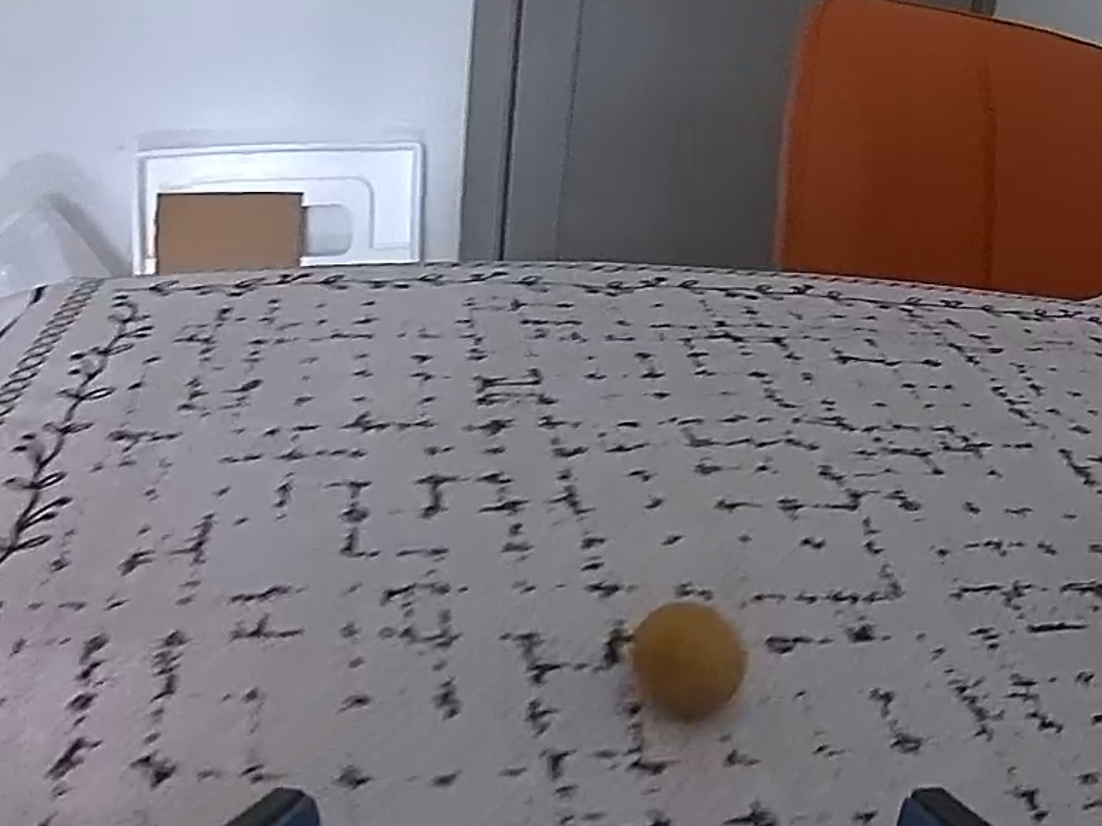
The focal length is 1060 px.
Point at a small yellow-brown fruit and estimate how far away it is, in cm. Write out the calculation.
Location: (690, 658)
Opposite edges: (669, 604), (707, 719)
Size in pixels = √((707 − 669)² + (719 − 604)²) = 121 px
True size ≈ 2.8 cm
Distance from the camera = focal length × true size ÷ size in pixels = 1060 × 2.8 ÷ 121 = 24.5 cm
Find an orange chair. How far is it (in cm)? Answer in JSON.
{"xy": [994, 158], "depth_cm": 80.1}
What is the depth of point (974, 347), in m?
0.467
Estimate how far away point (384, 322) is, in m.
0.428
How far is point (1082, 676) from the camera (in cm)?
27.3
